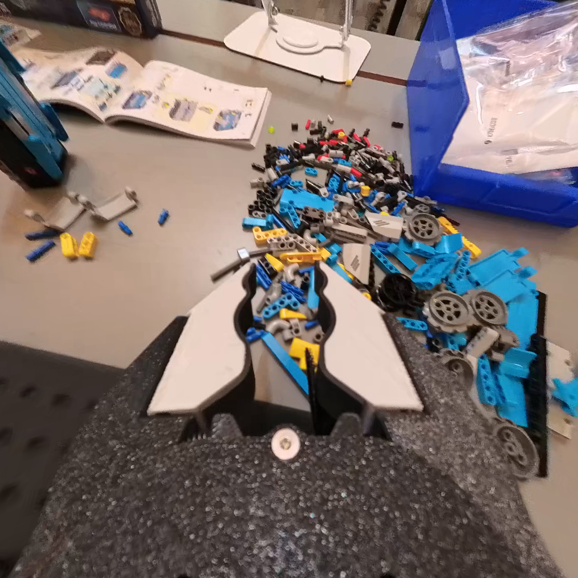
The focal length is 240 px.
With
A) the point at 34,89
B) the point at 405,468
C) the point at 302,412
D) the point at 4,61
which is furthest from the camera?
the point at 34,89

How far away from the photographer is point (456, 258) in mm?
224

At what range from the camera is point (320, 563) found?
0.037m

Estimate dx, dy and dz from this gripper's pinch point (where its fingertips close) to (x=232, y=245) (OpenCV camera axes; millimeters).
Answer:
(-54, -27, 85)

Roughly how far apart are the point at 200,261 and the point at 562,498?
1.071 feet

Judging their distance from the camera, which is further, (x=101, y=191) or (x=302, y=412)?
(x=101, y=191)

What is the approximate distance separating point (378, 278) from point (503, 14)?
414mm

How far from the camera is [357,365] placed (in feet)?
0.239

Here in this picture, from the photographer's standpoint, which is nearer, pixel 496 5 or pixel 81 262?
pixel 81 262

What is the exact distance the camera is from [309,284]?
218mm

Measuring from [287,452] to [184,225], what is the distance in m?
0.239

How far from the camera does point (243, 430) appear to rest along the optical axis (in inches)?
6.19

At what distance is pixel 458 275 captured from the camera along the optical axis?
234 millimetres

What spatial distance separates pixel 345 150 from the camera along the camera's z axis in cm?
30.6

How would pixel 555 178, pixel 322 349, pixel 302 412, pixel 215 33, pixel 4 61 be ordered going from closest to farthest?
pixel 322 349
pixel 302 412
pixel 4 61
pixel 555 178
pixel 215 33

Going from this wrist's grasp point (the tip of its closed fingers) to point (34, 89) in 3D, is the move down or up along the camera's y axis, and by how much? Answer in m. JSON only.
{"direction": "up", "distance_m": 0.230}

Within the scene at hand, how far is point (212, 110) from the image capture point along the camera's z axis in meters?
0.318

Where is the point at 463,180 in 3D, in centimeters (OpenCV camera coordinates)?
(16.9, -10.5, 23.5)

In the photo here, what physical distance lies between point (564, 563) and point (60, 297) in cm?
40.2

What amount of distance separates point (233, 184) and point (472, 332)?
279mm

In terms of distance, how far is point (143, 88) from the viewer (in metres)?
0.310

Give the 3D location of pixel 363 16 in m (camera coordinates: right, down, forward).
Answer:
(0.675, -2.459, 2.187)

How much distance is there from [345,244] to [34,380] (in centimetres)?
25.5

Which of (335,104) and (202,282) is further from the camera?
(335,104)

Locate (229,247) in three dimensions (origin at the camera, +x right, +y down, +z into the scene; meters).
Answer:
(-0.058, -0.041, 0.236)

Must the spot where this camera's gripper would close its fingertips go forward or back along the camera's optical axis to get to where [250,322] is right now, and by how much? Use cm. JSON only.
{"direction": "back", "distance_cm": 4.4}

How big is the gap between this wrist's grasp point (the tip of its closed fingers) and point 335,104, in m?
0.335
